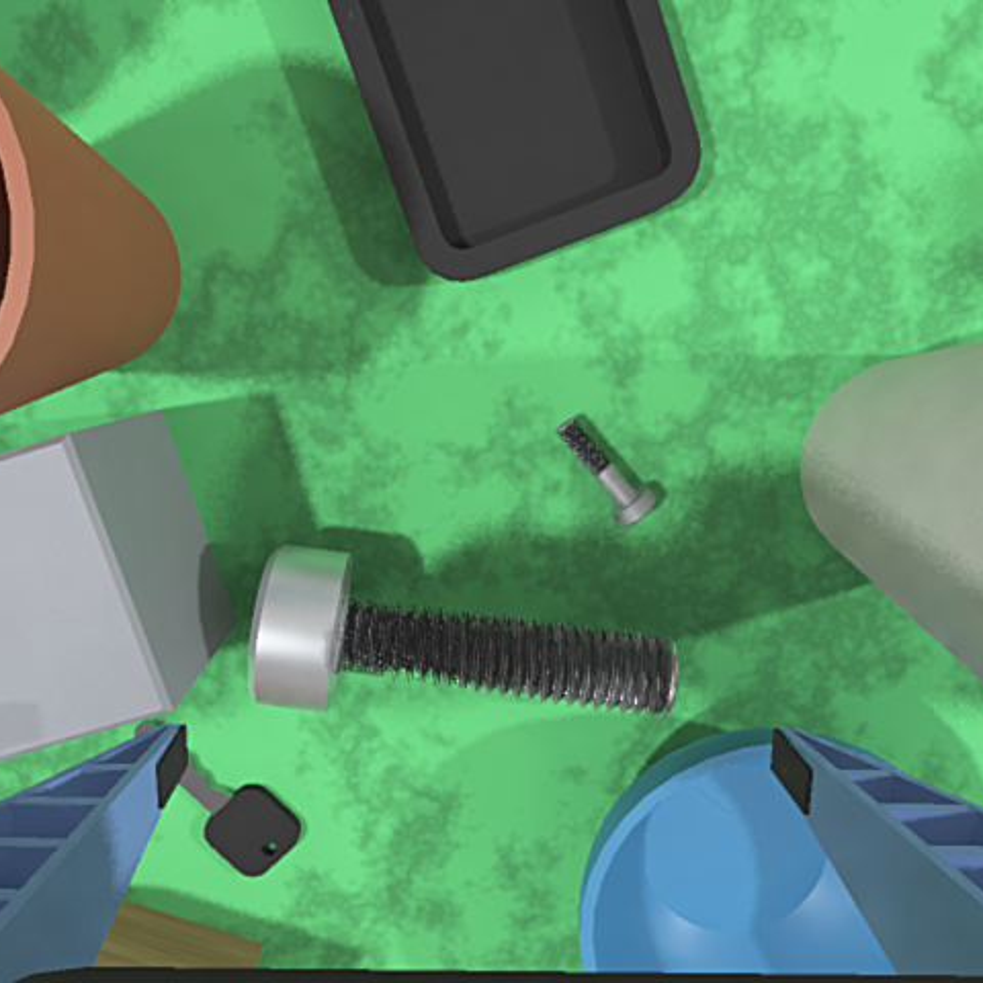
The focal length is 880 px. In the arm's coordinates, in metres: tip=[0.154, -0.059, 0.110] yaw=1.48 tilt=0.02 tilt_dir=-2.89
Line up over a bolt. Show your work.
Bolt: pixel (437, 646)
Spot straight below the gripper: (468, 634)
Error right in the picture ≈ -0.007 m
Error up in the picture ≈ -0.002 m
Picture right, in the arm's axes = (cos(yaw), sin(yaw)) = (cos(1.48), sin(1.48)) = (0.091, 0.996)
Picture up, in the arm's axes = (-sin(yaw), cos(yaw)) = (-0.996, 0.091)
Move = error right · picture right + error up · picture up = -0.007 · (0.091, 0.996) + (-0.002) · (-0.996, 0.091) = (0.001, -0.007) m
New position = tip + move = (0.154, -0.059) + (0.001, -0.007) = (0.155, -0.066) m
Length of the move = √(0.001² + (-0.007)²) = 0.007 m
Already lined up (within 0.02 m)? 0.007 < 0.02, so yes
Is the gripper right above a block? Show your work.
Block: pixel (23, 596)
Spot straight below the gripper: (468, 634)
Error right in the picture ≈ -0.087 m
Error up in the picture ≈ 0.018 m
Picture right, in the arm's axes = (cos(yaw), sin(yaw)) = (cos(1.48), sin(1.48)) = (0.091, 0.996)
Picture up, in the arm's axes = (-sin(yaw), cos(yaw)) = (-0.996, 0.091)
Move = error right · picture right + error up · picture up = -0.087 · (0.091, 0.996) + 0.018 · (-0.996, 0.091) = (-0.026, -0.085) m
New position = tip + move = (0.154, -0.059) + (-0.026, -0.085) = (0.128, -0.144) m
Length of the move = √((-0.026)² + (-0.085)²) = 0.089 m
Lined up (within 0.02 m)? 0.089 ≥ 0.02, so no
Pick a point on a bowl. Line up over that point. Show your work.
Bowl: pixel (719, 873)
Spot straight below the gripper: (468, 634)
Error right in the picture ≈ 0.068 m
Error up in the picture ≈ -0.073 m
Picture right, in the arm's axes = (cos(yaw), sin(yaw)) = (cos(1.48), sin(1.48)) = (0.091, 0.996)
Picture up, in the arm's axes = (-sin(yaw), cos(yaw)) = (-0.996, 0.091)
Move = error right · picture right + error up · picture up = 0.068 · (0.091, 0.996) + (-0.073) · (-0.996, 0.091) = (0.079, 0.061) m
New position = tip + move = (0.154, -0.059) + (0.079, 0.061) = (0.233, 0.002) m
Length of the move = √(0.079² + 0.061²) = 0.100 m
Already lined up (within 0.02 m)? 0.100 ≥ 0.02, so no
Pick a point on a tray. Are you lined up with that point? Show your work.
Tray: pixel (521, 121)
Spot straight below the gripper: (468, 634)
Error right in the picture ≈ 0.011 m
Error up in the picture ≈ 0.117 m
Picture right, in the arm's axes = (cos(yaw), sin(yaw)) = (cos(1.48), sin(1.48)) = (0.091, 0.996)
Picture up, in the arm's axes = (-sin(yaw), cos(yaw)) = (-0.996, 0.091)
Move = error right · picture right + error up · picture up = 0.011 · (0.091, 0.996) + 0.117 · (-0.996, 0.091) = (-0.116, 0.022) m
New position = tip + move = (0.154, -0.059) + (-0.116, 0.022) = (0.038, -0.037) m
Length of the move = √((-0.116)² + 0.022²) = 0.118 m
Lined up (within 0.02 m)? 0.118 ≥ 0.02, so no
